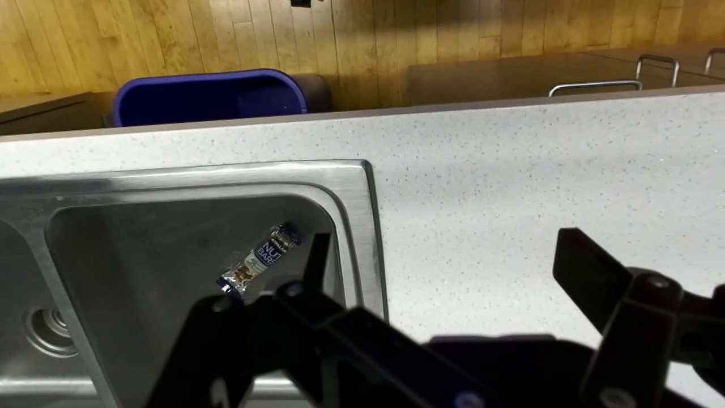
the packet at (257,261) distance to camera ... 0.619 m
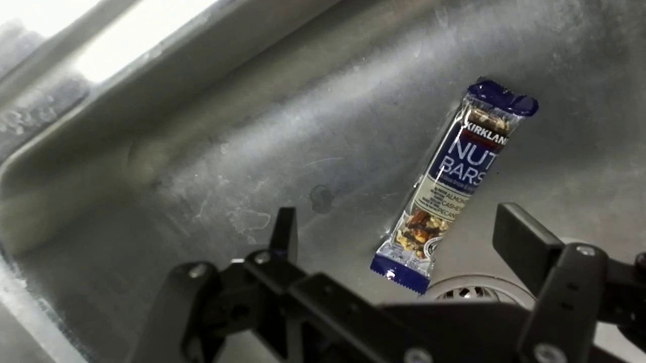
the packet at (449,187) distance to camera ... 0.255 m
